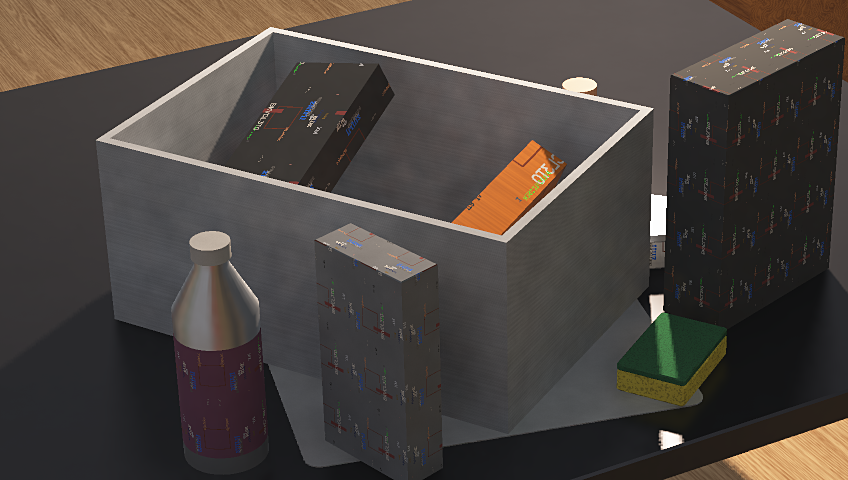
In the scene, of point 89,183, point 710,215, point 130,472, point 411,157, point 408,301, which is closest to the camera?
point 408,301

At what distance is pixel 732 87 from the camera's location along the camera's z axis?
5.812 ft

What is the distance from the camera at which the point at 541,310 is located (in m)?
1.744

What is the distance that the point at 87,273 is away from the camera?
198.3 centimetres

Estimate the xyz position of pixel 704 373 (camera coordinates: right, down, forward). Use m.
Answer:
(0.225, 0.107, 1.794)

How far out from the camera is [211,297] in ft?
5.386

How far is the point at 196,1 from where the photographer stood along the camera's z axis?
4.345 meters

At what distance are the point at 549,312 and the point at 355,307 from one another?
0.187m

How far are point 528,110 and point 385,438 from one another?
0.368 metres

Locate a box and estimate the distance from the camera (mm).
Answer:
[380,352], 1643 mm

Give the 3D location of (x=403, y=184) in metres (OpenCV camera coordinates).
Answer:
(-0.018, -0.050, 2.016)

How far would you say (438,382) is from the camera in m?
1.662

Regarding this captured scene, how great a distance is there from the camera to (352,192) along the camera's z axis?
6.727 ft

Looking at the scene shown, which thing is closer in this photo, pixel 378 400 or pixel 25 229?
pixel 378 400

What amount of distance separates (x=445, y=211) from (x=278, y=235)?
269mm

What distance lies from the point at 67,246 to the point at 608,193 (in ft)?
1.712

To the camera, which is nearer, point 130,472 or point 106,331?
point 130,472

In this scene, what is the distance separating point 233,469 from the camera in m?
1.703
